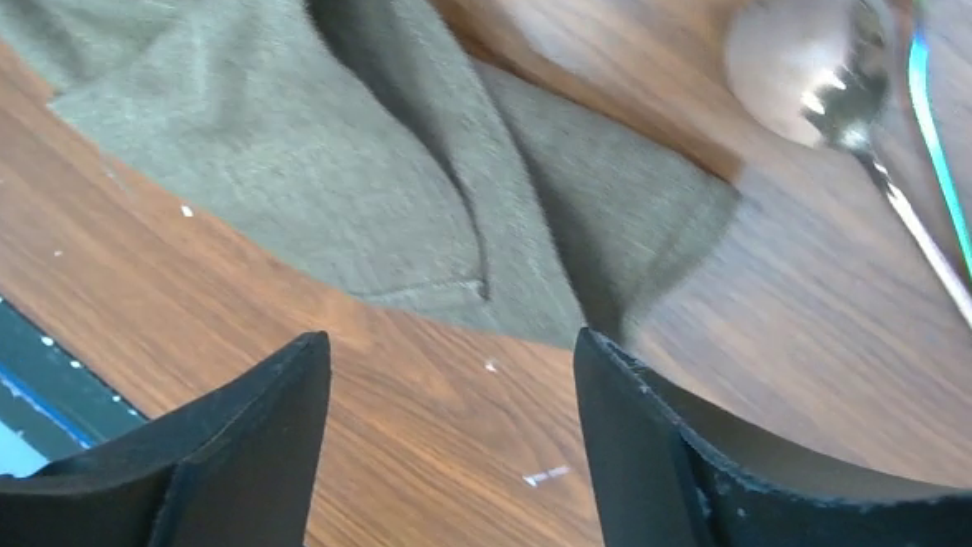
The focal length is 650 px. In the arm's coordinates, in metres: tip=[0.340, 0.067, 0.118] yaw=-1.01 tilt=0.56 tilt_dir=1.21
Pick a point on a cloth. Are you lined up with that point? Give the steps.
Cloth: at (238, 48)
Where the gripper would land: (534, 228)
Gap right in the image ~ -0.096 m
Gap up in the image ~ 0.054 m
Image right, in the arm's axes = (cos(yaw), sin(yaw)) = (cos(-1.01), sin(-1.01)) = (0.532, -0.847)
Image up, in the arm's axes = (-sin(yaw), cos(yaw)) = (0.847, 0.532)
Move = gap right * image right + gap up * image up = -0.096 * (0.532, -0.847) + 0.054 * (0.847, 0.532) = (-0.005, 0.110) m
Goal = tip + move = (0.340, 0.067) + (-0.005, 0.110) = (0.335, 0.177) m
Length of the move = sqrt((-0.005)**2 + 0.110**2) = 0.110 m
Lined up (within 0.02 m)? 0.110 >= 0.02, so no
